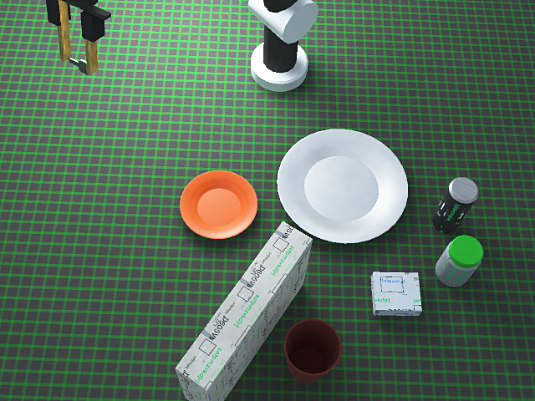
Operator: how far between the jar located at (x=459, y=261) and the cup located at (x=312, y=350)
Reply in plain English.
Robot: A straight line from the jar located at (x=459, y=261) to the cup located at (x=312, y=350) would be 0.30 m long.
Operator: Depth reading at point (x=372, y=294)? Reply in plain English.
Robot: From the viewpoint of this photo, point (x=372, y=294) is 1.25 m away.
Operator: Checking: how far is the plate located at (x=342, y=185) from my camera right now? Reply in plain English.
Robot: The plate located at (x=342, y=185) sits 1.35 m from the camera.
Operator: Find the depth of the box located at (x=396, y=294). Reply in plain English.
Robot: The camera's distance to the box located at (x=396, y=294) comes out to 1.22 m.
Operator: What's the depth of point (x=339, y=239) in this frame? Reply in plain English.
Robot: The estimated depth of point (x=339, y=239) from the camera is 1.28 m.
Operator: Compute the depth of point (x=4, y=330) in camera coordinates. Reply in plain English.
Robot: Looking through the camera, point (x=4, y=330) is about 1.20 m away.
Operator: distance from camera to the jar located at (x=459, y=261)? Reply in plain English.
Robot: The z-distance from the camera to the jar located at (x=459, y=261) is 1.17 m.
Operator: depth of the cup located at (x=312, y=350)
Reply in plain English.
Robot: The cup located at (x=312, y=350) is at a depth of 1.19 m.
